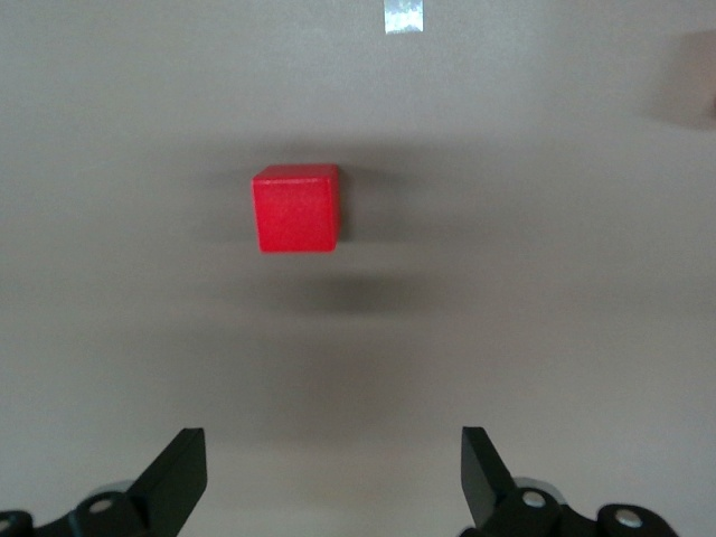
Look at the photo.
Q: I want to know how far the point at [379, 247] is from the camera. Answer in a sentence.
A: The point at [379, 247] has a depth from the camera of 32.9 cm.
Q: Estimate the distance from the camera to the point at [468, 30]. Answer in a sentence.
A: The camera is separated from the point at [468, 30] by 27.2 cm.
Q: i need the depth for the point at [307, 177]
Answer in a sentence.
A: From where the picture was taken, the point at [307, 177] is about 26.4 cm away.
